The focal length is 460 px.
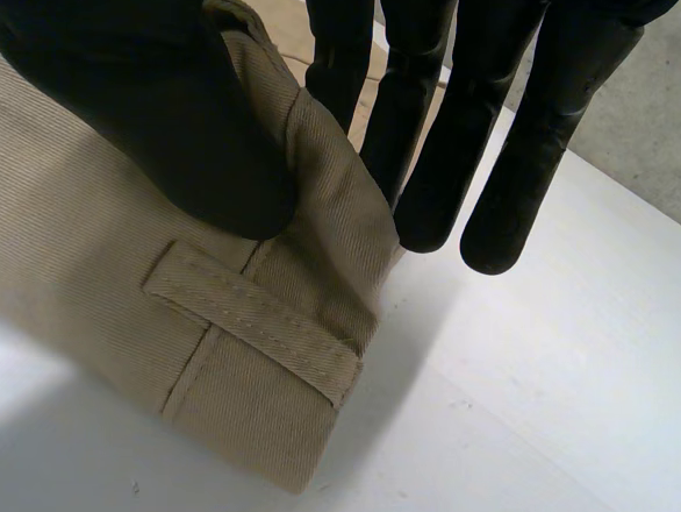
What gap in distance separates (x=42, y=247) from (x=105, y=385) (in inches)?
1.53

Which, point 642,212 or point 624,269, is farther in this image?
point 642,212

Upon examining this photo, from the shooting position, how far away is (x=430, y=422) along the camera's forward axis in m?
0.156

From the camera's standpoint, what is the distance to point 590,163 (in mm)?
604

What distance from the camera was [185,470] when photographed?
4.45 inches

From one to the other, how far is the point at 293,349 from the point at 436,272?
13.5 cm

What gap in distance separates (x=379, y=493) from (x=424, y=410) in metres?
0.038

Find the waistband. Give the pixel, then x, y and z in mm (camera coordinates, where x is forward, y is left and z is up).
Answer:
[255, 386], at (107, 20, -31)

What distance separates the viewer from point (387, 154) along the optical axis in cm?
14.9

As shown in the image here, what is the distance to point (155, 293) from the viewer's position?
10.5 cm

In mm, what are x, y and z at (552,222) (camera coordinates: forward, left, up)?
(353, -165, 26)

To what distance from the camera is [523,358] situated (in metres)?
0.207

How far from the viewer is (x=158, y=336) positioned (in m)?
0.105

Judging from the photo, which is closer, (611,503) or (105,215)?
(105,215)

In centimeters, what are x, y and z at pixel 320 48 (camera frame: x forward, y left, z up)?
(14.7, 0.6, 6.7)

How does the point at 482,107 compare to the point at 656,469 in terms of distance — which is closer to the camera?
the point at 482,107

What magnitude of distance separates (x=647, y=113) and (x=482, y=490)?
0.585m

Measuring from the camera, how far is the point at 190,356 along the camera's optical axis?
4.15 inches
